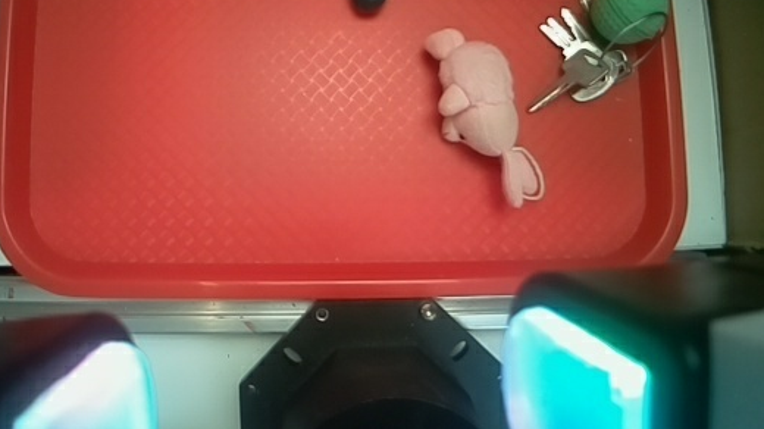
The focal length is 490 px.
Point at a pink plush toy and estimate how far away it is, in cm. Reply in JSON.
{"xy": [479, 99], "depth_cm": 25.5}
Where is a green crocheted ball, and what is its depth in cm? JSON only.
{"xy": [628, 8], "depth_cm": 25.9}
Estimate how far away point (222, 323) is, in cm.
28.0
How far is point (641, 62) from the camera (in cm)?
29.3
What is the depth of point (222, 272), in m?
0.28
